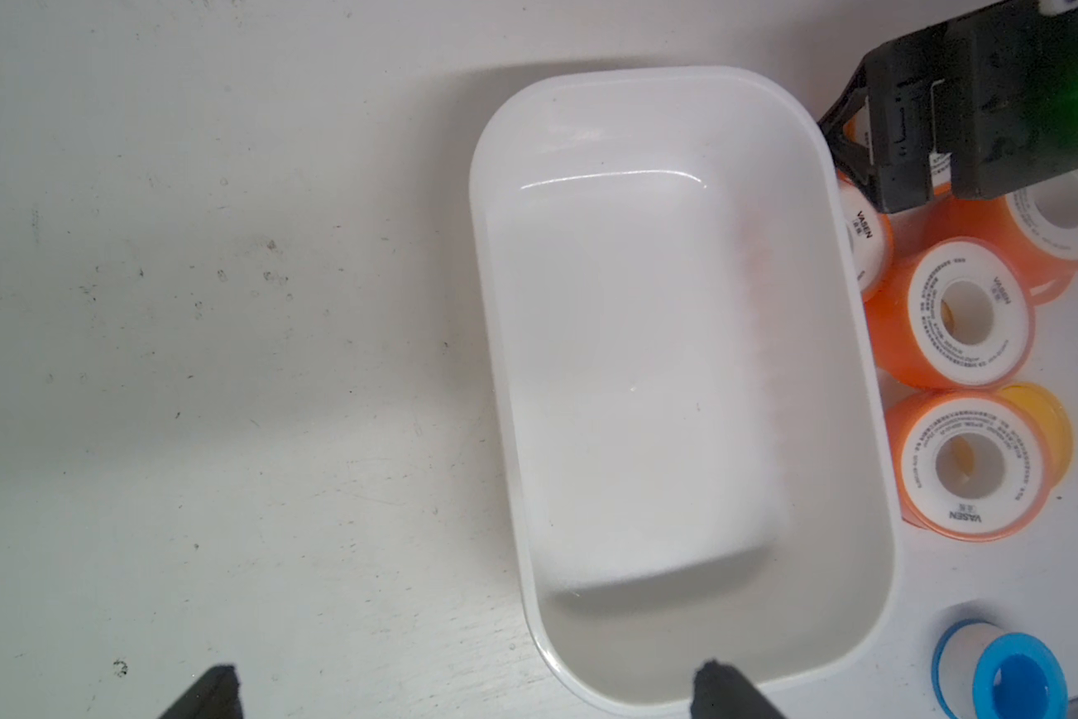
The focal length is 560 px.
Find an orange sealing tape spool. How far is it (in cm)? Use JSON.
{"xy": [951, 318], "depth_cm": 29.2}
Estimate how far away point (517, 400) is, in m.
0.280
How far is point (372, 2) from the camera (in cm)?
29.6
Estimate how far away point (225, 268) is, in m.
0.273
